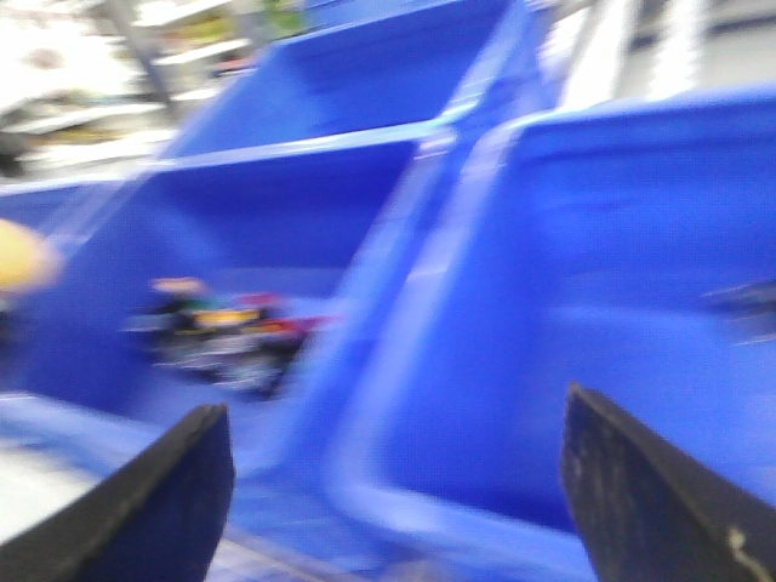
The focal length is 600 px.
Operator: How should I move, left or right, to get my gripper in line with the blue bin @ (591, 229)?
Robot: Right
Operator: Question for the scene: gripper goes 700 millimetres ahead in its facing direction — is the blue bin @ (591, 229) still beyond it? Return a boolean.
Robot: False
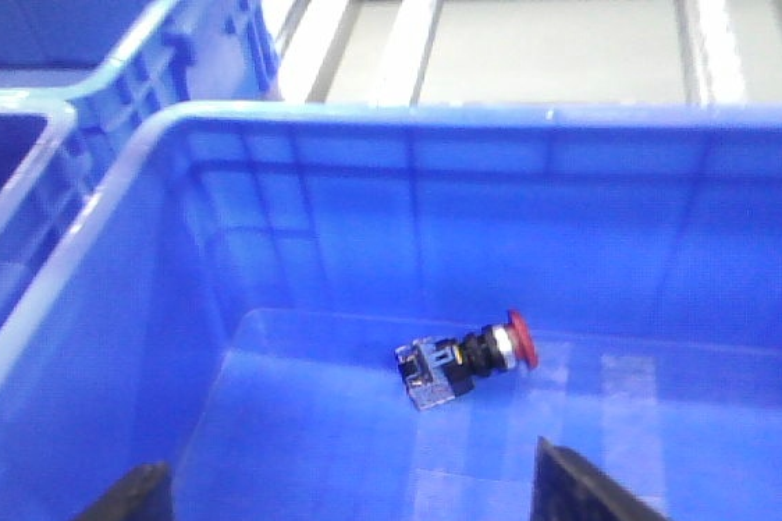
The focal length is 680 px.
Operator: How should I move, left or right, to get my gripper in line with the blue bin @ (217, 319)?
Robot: Left
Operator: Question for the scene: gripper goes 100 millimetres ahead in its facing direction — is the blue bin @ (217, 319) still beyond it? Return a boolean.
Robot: True
